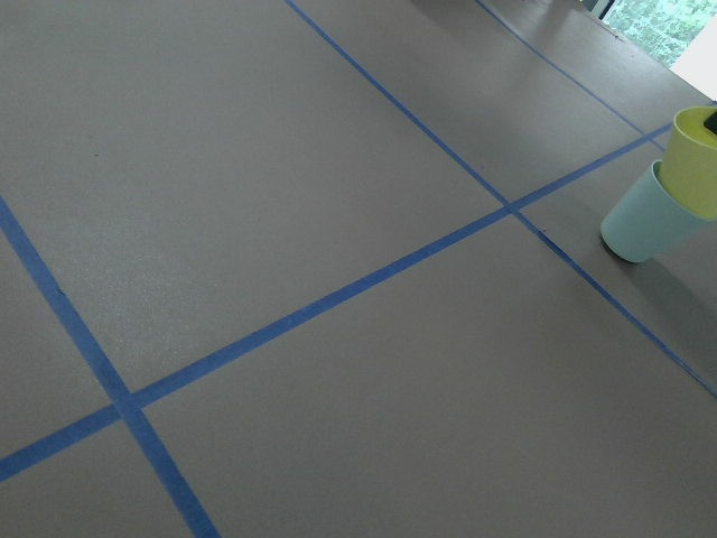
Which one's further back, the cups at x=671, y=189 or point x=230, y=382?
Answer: the cups at x=671, y=189
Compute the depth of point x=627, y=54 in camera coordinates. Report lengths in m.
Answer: 1.008 m
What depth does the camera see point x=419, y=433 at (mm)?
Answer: 321 mm
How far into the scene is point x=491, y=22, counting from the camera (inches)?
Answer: 33.4 in
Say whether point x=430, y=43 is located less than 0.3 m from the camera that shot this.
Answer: no
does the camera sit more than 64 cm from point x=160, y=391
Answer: no
